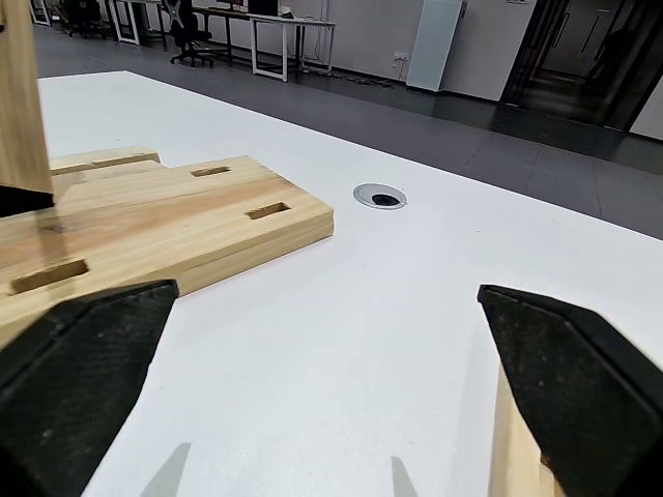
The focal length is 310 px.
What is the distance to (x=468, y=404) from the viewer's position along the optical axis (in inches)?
6.44

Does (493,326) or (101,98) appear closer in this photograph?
(493,326)

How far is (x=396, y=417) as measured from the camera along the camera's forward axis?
15.3 centimetres

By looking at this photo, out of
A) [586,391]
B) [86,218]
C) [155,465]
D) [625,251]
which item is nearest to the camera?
[586,391]

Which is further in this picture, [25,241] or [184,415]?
[25,241]

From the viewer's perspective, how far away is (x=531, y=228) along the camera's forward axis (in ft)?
1.065

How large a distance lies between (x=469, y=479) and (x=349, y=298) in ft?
0.376

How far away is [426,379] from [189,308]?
0.143m

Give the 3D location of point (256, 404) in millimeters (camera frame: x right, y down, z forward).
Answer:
(-35, 65, 150)

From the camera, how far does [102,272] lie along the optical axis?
175 millimetres

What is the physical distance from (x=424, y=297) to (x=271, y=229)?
11.9 centimetres

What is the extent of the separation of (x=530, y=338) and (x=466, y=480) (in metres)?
0.097

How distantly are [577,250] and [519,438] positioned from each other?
0.246 m

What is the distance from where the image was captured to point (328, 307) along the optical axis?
0.671 feet

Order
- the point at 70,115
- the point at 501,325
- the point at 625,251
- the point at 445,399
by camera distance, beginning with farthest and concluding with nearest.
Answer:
1. the point at 70,115
2. the point at 625,251
3. the point at 445,399
4. the point at 501,325

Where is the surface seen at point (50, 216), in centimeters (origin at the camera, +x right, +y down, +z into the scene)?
(-18.7, -3.4, 21.0)

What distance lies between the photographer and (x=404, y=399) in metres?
0.162

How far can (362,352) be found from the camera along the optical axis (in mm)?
180

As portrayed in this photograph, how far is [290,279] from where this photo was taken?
0.221 metres

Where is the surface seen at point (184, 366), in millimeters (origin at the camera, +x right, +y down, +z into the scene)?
(-74, 50, 160)

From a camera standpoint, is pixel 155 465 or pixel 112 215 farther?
pixel 112 215

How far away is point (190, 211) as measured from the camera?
232mm

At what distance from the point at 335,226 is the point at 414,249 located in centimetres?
7.3
